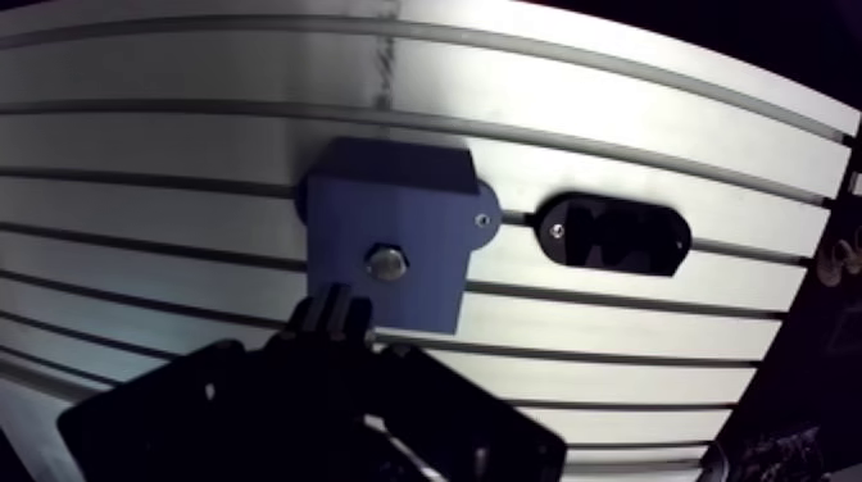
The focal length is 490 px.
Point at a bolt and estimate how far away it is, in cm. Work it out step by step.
Pixel: (384, 262)
Endpoints: (367, 264), (407, 264)
Span in pixels = 407 - 367 = 40 px
Real span ≈ 1.8 cm
Depth = focal length × real span / span in pixels = 490 × 1.8 / 40 = 22.1 cm
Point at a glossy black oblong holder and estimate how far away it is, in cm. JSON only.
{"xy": [603, 233], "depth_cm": 27.2}
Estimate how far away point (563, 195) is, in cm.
27.7
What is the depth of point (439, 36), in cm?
24.4
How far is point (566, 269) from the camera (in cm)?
30.3
